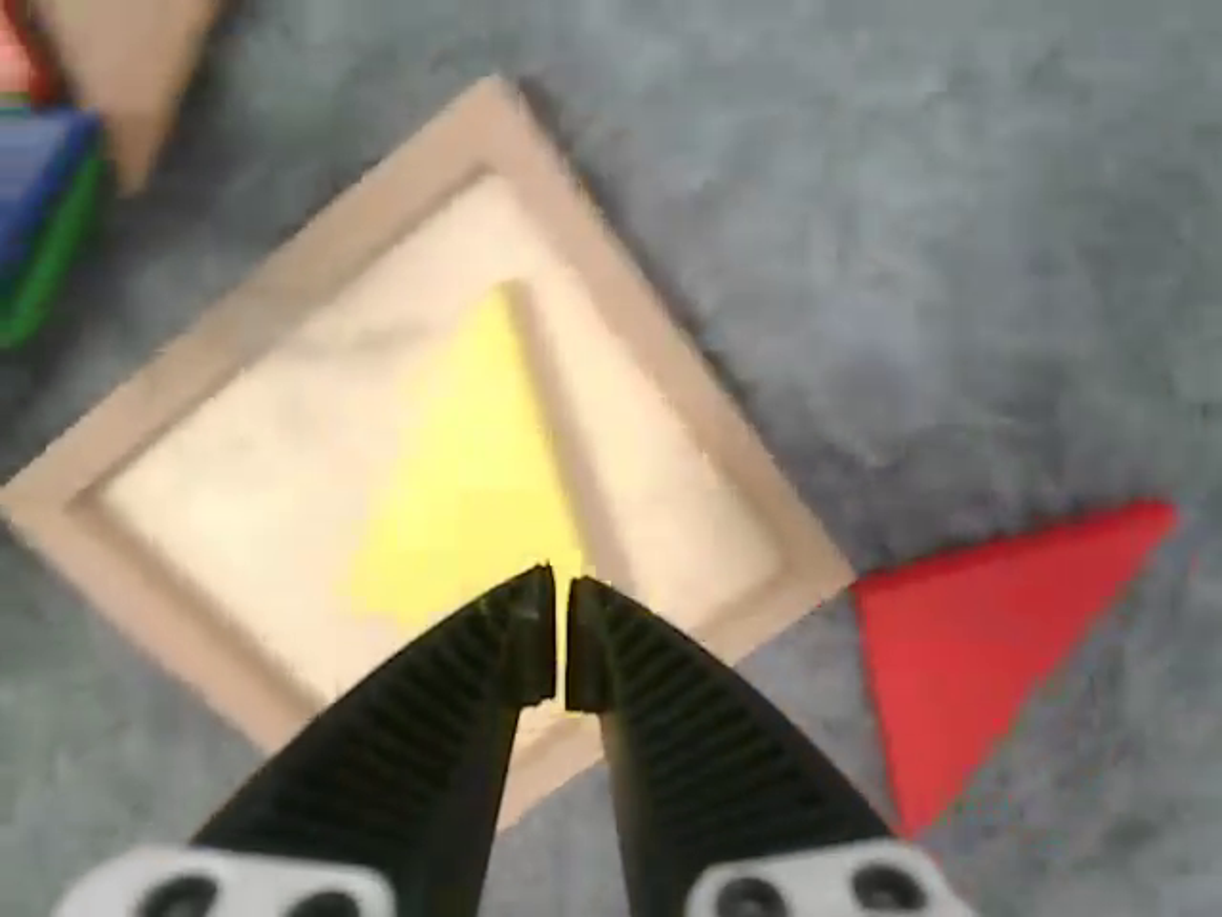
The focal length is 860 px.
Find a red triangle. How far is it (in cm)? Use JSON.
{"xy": [984, 623], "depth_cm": 18.4}
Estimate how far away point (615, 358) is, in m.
0.168
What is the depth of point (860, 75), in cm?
15.9
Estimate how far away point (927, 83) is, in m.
0.160
